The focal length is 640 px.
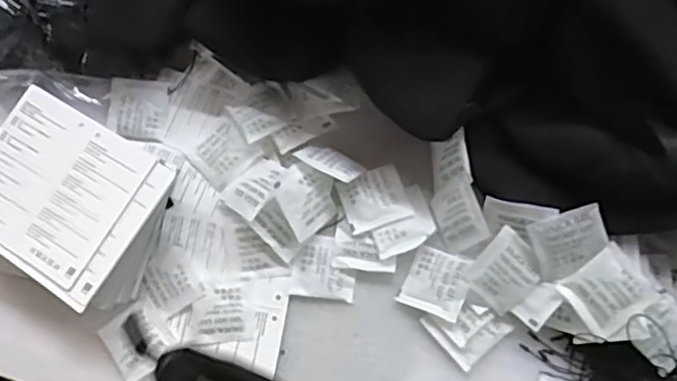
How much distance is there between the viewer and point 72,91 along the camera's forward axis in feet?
1.449

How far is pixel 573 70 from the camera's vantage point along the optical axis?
361mm

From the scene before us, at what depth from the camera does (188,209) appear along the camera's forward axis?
420 mm

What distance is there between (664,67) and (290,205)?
22.0 centimetres

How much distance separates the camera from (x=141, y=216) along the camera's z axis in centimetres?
37.2

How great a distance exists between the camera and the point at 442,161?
1.327ft

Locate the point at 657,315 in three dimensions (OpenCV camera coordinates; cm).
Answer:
(18.2, 7.2, 36.6)

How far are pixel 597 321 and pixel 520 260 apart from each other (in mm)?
54

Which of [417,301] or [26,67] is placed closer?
[417,301]

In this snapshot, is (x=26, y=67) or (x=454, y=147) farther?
(x=26, y=67)

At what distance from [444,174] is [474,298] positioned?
0.257 ft

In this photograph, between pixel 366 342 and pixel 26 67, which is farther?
pixel 26 67

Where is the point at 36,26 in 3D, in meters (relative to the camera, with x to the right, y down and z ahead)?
(-0.199, -0.108, 0.421)

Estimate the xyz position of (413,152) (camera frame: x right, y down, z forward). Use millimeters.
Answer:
(49, -25, 419)

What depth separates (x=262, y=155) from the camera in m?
0.420

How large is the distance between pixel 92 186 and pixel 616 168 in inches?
11.81

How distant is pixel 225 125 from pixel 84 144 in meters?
0.089

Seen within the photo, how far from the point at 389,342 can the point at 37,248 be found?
8.52 inches

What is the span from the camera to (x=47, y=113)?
15.76 inches

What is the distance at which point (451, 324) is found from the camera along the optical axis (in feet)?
1.252

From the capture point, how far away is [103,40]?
0.422 meters
